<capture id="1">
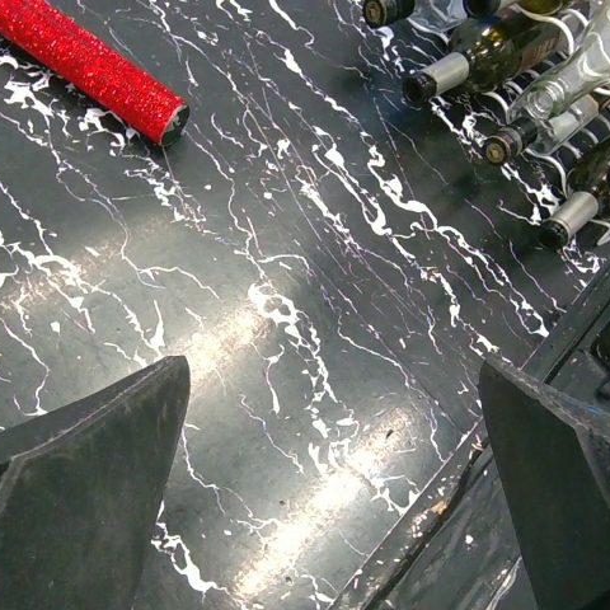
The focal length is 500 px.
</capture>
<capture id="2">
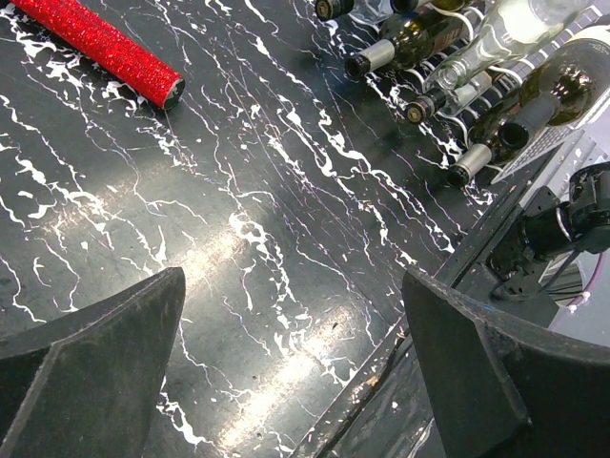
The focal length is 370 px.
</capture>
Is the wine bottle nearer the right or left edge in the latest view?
Right.

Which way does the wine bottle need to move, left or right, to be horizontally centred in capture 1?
Left.

